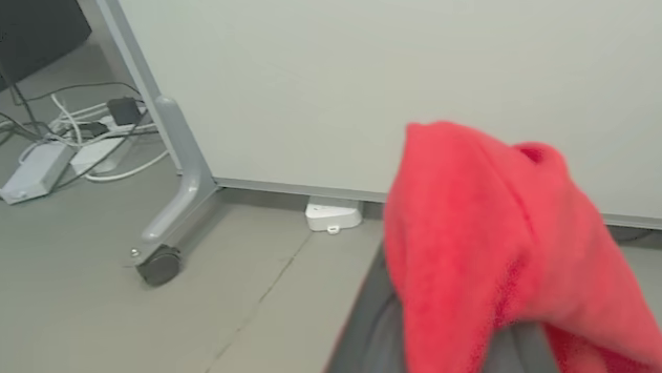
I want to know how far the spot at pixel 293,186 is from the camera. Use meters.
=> About 0.912m.
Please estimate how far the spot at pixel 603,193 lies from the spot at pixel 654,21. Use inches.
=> About 9.9in.
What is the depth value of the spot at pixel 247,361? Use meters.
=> About 0.746m.
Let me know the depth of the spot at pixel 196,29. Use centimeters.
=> About 78.2cm.
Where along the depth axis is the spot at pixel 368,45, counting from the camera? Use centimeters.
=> About 66.7cm.
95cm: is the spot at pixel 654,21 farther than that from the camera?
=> No.
